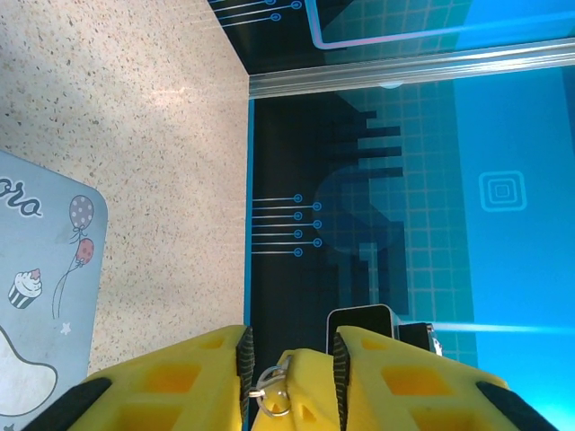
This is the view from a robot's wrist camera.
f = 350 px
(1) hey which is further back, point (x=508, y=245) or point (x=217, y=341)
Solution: point (x=508, y=245)
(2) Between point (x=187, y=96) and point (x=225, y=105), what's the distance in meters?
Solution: 0.135 m
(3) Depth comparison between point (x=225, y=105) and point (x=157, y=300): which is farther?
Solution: point (x=225, y=105)
